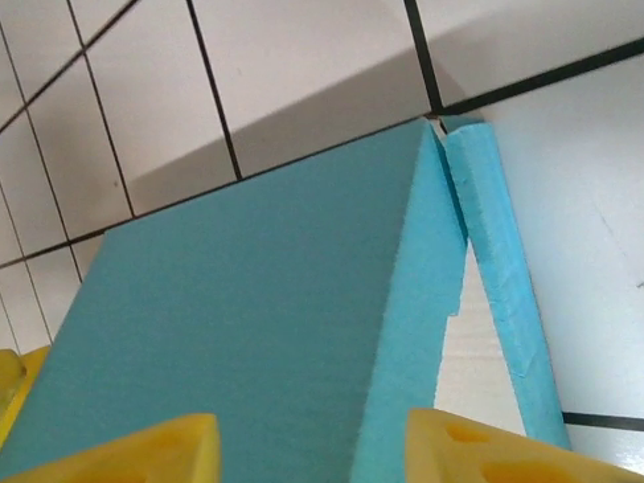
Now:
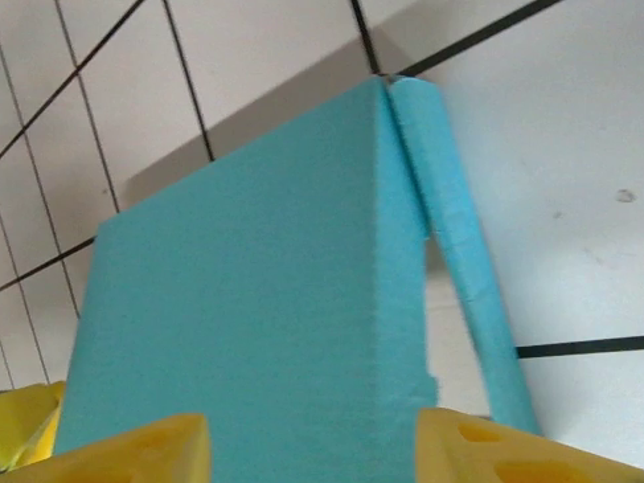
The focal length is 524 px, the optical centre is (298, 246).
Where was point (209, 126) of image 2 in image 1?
[233, 129]
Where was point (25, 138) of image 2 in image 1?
[28, 115]
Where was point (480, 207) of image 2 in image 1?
[548, 262]
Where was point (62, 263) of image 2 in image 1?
[71, 249]
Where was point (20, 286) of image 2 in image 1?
[26, 265]
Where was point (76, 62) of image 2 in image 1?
[82, 41]
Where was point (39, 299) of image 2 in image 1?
[46, 281]
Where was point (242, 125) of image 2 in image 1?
[272, 134]
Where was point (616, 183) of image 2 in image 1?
out of view
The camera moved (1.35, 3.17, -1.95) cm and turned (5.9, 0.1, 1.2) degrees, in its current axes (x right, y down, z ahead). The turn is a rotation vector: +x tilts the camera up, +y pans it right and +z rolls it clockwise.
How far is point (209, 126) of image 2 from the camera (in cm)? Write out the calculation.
In image 1: (233, 129)
Lens distortion: small
Without the rotation = (233, 129) rotated by (-5.9, -0.1, -1.2) degrees = (231, 186)
Disparity in y = 186 − 126 = 60 px
Pixels from centre = 186 − 246 = -60 px
Depth = (focal length × move down − pixels from centre × move ahead) / disparity = (524 × 3.17 − (-60) × (-1.95)) / 60 = (1661.08 − 117) / 60 = 1544.08 / 60 = 25.7 cm
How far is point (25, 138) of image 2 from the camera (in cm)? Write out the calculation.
In image 1: (28, 115)
Lens distortion: small
Without the rotation = (28, 115) rotated by (-5.9, -0.1, -1.2) degrees = (30, 177)
Disparity in y = 177 − 138 = 39 px
Pixels from centre = 177 − 246 = -69 px
Depth = (focal length × move down − pixels from centre × move ahead) / disparity = (524 × 3.17 − (-69) × (-1.95)) / 39 = (1661.08 − 134.55) / 39 = 1526.53 / 39 = 39.1 cm
